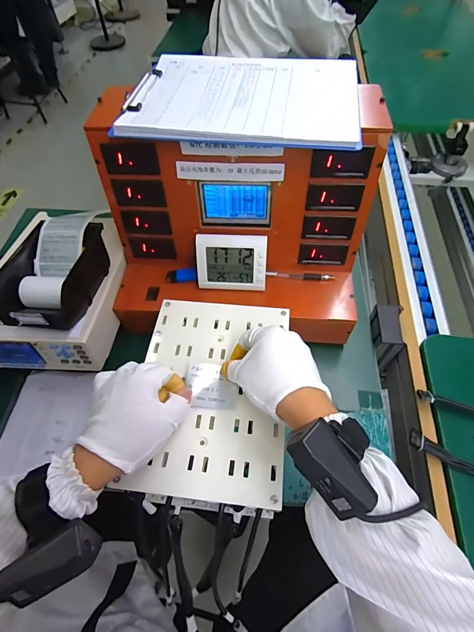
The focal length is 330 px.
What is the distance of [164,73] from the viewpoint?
0.505m

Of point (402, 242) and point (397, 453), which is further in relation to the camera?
point (402, 242)

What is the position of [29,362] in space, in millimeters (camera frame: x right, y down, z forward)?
(-322, 71, 513)

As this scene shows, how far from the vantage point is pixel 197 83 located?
48.2 centimetres

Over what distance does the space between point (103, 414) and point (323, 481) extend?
20.1 centimetres

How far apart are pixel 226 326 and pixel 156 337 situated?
9.3 cm

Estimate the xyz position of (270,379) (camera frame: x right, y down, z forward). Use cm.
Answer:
(3.1, 5.8, 30.6)

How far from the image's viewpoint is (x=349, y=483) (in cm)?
23.3

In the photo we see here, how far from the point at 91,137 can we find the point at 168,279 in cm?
23.2

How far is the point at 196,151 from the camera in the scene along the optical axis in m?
0.454

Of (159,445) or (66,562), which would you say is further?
(159,445)

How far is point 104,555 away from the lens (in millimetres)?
523

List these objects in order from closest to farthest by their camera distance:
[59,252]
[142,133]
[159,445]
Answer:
[159,445], [142,133], [59,252]

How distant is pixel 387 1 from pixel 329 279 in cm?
172.4

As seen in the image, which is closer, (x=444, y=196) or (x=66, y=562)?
(x=66, y=562)

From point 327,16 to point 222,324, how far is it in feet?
3.478

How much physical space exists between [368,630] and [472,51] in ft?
5.857

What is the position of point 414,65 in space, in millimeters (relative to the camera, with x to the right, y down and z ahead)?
(762, -1071, 1418)

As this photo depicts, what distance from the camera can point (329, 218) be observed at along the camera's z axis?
50.7cm

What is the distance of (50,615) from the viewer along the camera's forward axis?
1.480ft

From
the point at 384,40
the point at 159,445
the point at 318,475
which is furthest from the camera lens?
the point at 384,40

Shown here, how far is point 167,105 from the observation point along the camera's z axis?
448 millimetres

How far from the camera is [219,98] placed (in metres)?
0.459
